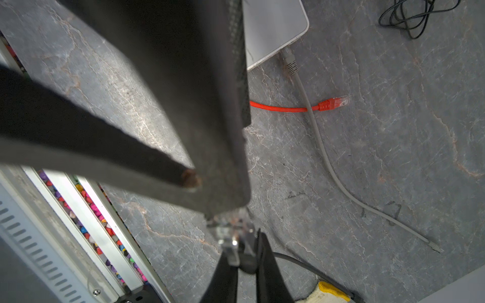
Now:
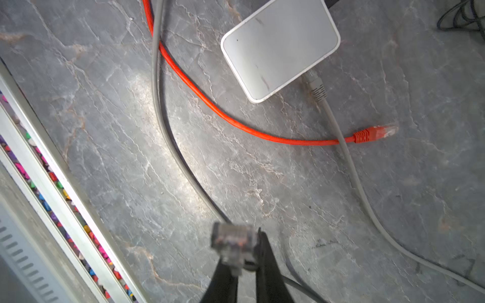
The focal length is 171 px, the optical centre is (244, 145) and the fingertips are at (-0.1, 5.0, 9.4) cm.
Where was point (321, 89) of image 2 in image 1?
[294, 64]
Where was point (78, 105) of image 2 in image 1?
[73, 65]
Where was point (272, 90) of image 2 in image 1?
[255, 61]
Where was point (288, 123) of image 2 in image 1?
[268, 92]
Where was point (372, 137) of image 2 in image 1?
[331, 106]
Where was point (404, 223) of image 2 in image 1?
[354, 177]
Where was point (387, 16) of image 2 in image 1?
[344, 10]
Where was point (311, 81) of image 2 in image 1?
[286, 57]
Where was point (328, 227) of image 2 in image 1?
[297, 181]
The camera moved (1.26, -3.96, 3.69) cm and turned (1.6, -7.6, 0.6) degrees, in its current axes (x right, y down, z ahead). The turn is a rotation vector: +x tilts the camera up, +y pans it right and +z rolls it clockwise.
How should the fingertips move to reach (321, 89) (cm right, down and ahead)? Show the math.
Same point in image 1: (294, 64)
Lens distortion: small, but non-square pixels can throw off triangulation
Estimated depth ≈ 18.0 cm
Right of the camera ≈ 8.1 cm
Down from the camera ≈ -5.6 cm
Offset = (right, down, depth) - fingertips = (8.1, -5.6, 18.0) - (-0.1, 5.0, 9.4) = (8.2, -10.6, 8.6) cm
Would closing now pinch that exact spot? no
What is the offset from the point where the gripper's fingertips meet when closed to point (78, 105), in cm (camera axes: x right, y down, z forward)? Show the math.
Same point in image 1: (73, 65)
Lens distortion: small
Without the rotation = (73, 65) rotated by (-1.6, 7.6, -0.6) degrees = (114, 81)
Parallax in x = 114 - 78 = 36 px
Pixels from centre = 114 - 244 = -130 px
Depth = (focal length * move right - pixels from centre * move ahead) / parallax = (171 * 1.26 - (-130) * 3.69) / 36 = (215.46 - (-479.7)) / 36 = 695.16 / 36 = 19.3 cm
Right of the camera ≈ -18.9 cm
Down from the camera ≈ -4.3 cm
Offset = (right, down, depth) - fingertips = (-18.9, -4.3, 19.3) - (-0.1, 5.0, 9.4) = (-18.8, -9.3, 9.9) cm
Would closing now pinch that exact spot? no
